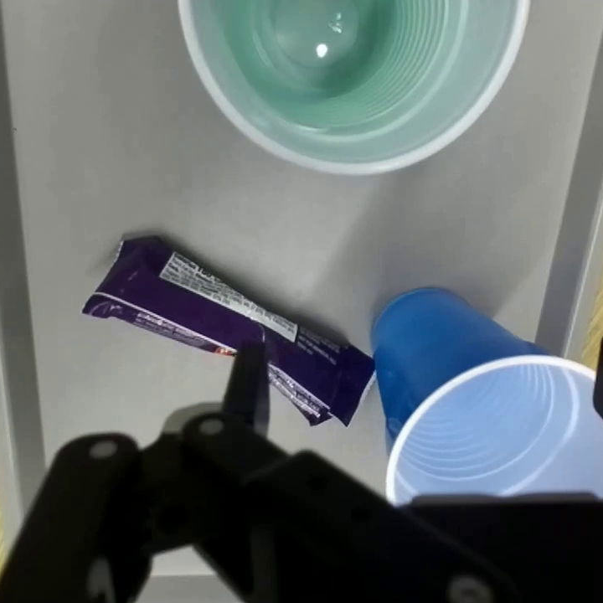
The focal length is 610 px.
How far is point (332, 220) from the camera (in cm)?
30.2
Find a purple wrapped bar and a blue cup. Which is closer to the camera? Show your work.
Purple wrapped bar: at (213, 309), depth ≈ 28.3 cm
Blue cup: at (446, 334), depth ≈ 25.4 cm
Depths: 25.4 < 28.3
Closer: blue cup
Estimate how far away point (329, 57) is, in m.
0.273
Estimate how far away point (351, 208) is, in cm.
30.1
